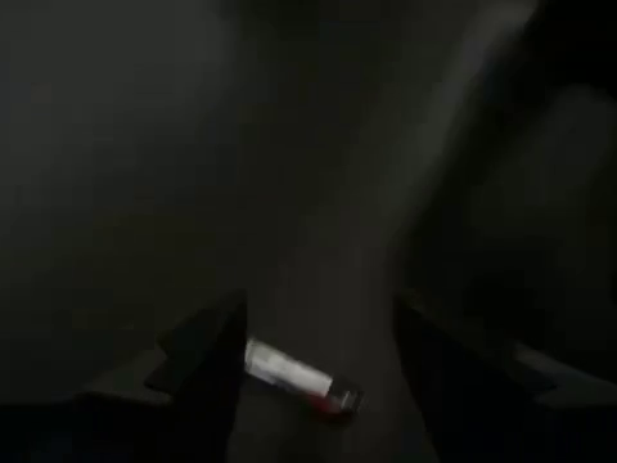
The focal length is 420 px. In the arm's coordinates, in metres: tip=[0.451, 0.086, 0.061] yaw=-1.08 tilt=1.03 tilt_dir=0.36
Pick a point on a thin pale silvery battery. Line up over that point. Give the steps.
Thin pale silvery battery: at (330, 392)
Where the gripper would land: (276, 379)
Error right in the image ~ 0.021 m
Error up in the image ~ -0.003 m
Image right, in the arm's axes = (cos(yaw), sin(yaw)) = (cos(-1.08), sin(-1.08)) = (0.471, -0.882)
Image up, in the arm's axes = (-sin(yaw), cos(yaw)) = (0.882, 0.471)
Move = error right * image right + error up * image up = 0.021 * (0.471, -0.882) + (-0.003) * (0.882, 0.471) = (0.007, -0.020) m
Goal = tip + move = (0.451, 0.086) + (0.007, -0.020) = (0.458, 0.066) m
Length of the move = sqrt(0.007**2 + (-0.020)**2) = 0.021 m
Lined up before moving (within 0.02 m)? 0.021 >= 0.02, so no
